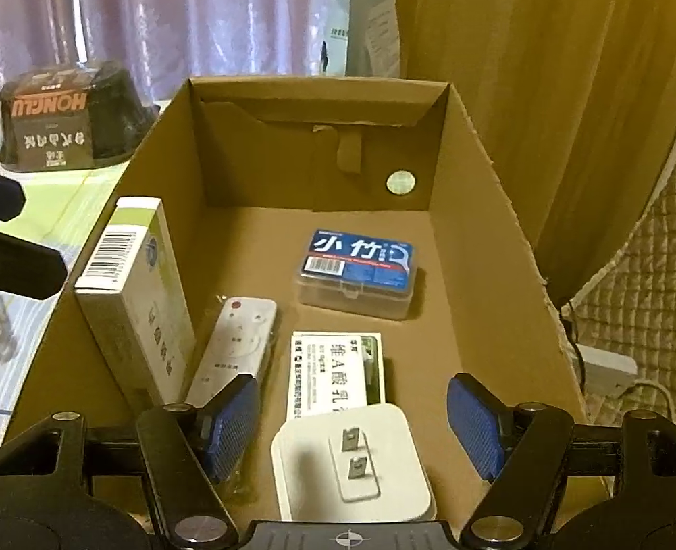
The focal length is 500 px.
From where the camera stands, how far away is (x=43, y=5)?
1183 mm

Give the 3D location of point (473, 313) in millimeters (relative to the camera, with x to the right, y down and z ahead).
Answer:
(85, 24, 311)

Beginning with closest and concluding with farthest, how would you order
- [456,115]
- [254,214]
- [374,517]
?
[374,517]
[456,115]
[254,214]

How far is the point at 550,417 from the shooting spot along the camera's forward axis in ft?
0.31

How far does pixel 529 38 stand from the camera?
0.58 metres

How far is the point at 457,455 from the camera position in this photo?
28.5cm

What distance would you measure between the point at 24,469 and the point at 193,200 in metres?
0.35

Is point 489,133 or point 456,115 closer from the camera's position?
point 456,115

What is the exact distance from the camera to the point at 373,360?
29.8 cm

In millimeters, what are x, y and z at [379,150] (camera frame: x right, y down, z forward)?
(34, -102, 406)

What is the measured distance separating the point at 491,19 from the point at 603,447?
0.61 metres

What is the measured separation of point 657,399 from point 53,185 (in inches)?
32.20

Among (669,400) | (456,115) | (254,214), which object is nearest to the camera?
(456,115)

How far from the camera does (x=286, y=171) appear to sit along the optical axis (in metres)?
0.42

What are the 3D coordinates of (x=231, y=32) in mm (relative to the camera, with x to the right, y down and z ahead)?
(-313, -703, 1328)

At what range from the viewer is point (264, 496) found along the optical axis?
26.1 cm

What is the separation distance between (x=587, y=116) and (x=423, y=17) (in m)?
0.29

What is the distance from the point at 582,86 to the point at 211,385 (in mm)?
632

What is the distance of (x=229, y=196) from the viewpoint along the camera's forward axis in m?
0.44

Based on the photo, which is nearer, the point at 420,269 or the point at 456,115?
the point at 456,115

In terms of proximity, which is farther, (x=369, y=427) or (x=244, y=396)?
(x=369, y=427)

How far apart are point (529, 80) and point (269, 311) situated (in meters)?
0.50

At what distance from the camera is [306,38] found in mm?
1334
